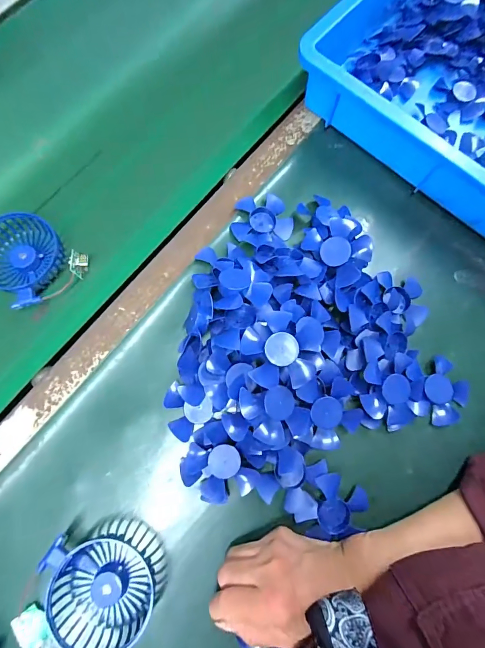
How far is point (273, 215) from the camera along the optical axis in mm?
412

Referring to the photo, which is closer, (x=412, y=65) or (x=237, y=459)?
(x=237, y=459)

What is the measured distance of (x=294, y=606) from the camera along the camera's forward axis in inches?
10.65

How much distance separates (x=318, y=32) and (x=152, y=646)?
642mm

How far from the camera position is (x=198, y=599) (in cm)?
32.4

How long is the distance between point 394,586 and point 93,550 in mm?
264

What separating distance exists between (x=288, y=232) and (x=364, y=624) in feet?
1.189

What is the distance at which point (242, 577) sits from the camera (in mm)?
292

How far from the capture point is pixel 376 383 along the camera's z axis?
35.3 centimetres

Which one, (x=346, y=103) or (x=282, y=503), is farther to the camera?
(x=346, y=103)

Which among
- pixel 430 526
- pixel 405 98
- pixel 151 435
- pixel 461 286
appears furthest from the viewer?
pixel 405 98

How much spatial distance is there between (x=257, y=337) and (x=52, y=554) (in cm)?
26.5

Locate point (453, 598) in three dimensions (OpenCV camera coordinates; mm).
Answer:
(136, 177, 226)

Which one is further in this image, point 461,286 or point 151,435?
point 461,286

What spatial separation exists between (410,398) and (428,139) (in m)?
0.274

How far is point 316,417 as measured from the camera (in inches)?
13.37

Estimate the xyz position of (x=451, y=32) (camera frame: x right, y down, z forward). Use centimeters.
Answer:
(27.5, -38.2, 46.0)

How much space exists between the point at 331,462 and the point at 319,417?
0.059 m

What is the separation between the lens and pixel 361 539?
323 millimetres

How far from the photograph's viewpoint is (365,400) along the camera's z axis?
0.355 m

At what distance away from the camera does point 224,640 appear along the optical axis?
31.4cm

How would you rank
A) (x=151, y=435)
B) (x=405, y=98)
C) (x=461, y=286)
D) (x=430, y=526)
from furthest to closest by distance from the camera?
(x=405, y=98)
(x=461, y=286)
(x=151, y=435)
(x=430, y=526)

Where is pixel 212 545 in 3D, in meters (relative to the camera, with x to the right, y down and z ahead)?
(-0.029, 0.212, 0.335)
